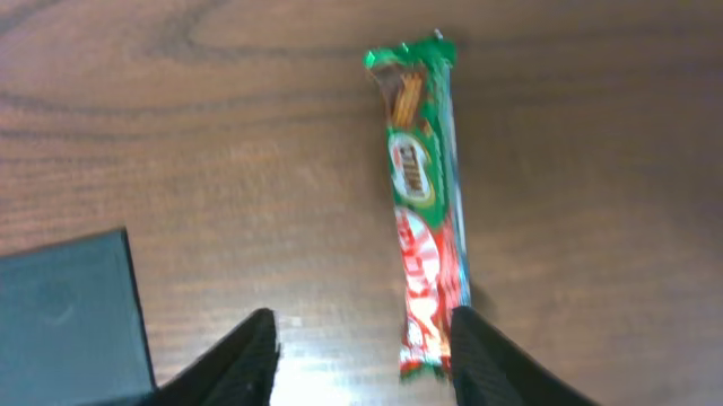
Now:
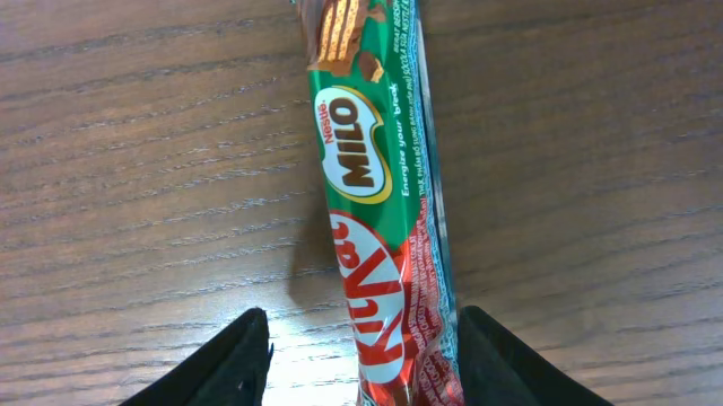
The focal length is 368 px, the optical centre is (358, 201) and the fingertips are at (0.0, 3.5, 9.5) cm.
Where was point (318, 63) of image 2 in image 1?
[394, 123]
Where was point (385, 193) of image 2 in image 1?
[431, 201]
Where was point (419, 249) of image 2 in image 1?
[448, 234]
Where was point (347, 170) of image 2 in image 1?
[408, 185]
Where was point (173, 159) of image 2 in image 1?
[286, 176]
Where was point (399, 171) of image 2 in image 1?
[439, 189]
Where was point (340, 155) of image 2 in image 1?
[405, 176]
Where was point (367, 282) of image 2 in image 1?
[417, 252]
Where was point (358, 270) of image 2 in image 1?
[413, 245]
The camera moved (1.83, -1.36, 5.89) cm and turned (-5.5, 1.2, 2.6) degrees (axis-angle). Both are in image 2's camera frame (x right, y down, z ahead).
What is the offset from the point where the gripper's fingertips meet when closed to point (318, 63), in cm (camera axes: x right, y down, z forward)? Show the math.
Match in image 1: (394, 123)
Lens distortion: small
Without the rotation = (394, 123) rotated by (5.5, -1.2, -2.6) degrees = (383, 84)
Disparity in x = 383 - 318 = 65 px
Pixels from centre = 383 - 358 = 25 px
Depth = (focal length × move right - pixels from centre × move ahead) / disparity = (368 × 1.83 - 25 × 5.89) / 65 = (673.44 - 147.25) / 65 = 526.19 / 65 = 8.1 cm
Right of the camera = (x - centre x) × depth / focal length = (318 - 358) × 8.1 / 368 = -0.9 cm
Down from the camera = (y - centre y) × depth / focal length = (63 - 201) × 8.1 / 368 = -3.0 cm
From the fingertips = (right, down, depth) - fingertips = (-0.9, -3.0, 8.1) - (0.0, 3.5, 9.5) = (-0.9, -6.5, -1.4) cm
Between the fingers? no
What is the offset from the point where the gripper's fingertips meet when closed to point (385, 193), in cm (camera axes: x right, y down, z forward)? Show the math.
Match in image 1: (431, 201)
Lens distortion: small
Without the rotation = (431, 201) rotated by (5.5, -1.2, -2.6) degrees = (422, 162)
Disparity in x = 422 - 385 = 37 px
Pixels from centre = 422 - 358 = 64 px
Depth = (focal length × move right - pixels from centre × move ahead) / disparity = (368 × 1.83 - 64 × 5.89) / 37 = (673.44 - 376.96) / 37 = 296.48 / 37 = 8.0 cm
Right of the camera = (x - centre x) × depth / focal length = (385 - 358) × 8.0 / 368 = 0.6 cm
Down from the camera = (y - centre y) × depth / focal length = (193 - 201) × 8.0 / 368 = -0.2 cm
From the fingertips = (right, down, depth) - fingertips = (0.6, -0.2, 8.0) - (0.0, 3.5, 9.5) = (0.6, -3.7, -1.5) cm
Between the fingers? no
